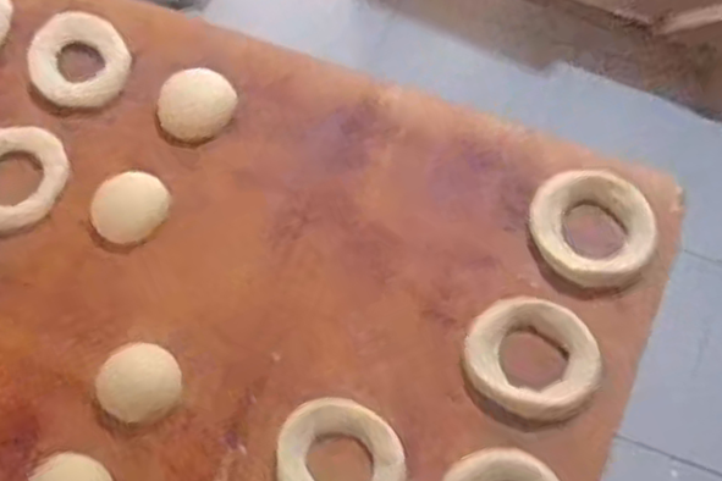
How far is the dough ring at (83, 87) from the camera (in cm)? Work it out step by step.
Edges: (26, 60), (132, 60)
Actual span ≈ 8.2 cm
Span in the image = 132 - 26 = 106 px
Focal length ≈ 850 px
Distance from the camera = focal length · actual span / span in the image = 850 · 8.2 / 106 = 65.8 cm
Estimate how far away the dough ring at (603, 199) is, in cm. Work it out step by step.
Edges: (528, 230), (658, 230)
Actual span ≈ 8.8 cm
Span in the image = 658 - 528 = 130 px
Distance from the camera = focal length · actual span / span in the image = 850 · 8.8 / 130 = 57.5 cm
